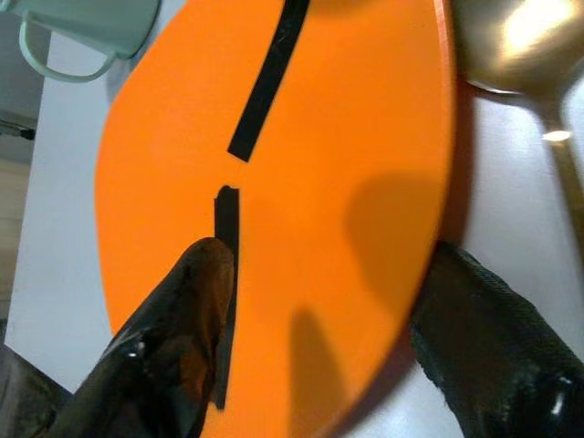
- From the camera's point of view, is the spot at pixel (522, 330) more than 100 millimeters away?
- nope
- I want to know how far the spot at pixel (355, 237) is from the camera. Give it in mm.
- Looks like 104 millimeters.
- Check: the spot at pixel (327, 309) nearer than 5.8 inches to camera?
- yep
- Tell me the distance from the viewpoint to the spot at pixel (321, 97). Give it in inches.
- Roughly 5.0 inches.
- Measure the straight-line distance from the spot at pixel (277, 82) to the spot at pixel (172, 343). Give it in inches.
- Somewhere around 4.4 inches.
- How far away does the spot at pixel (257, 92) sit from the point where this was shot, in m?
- The depth is 0.154 meters.
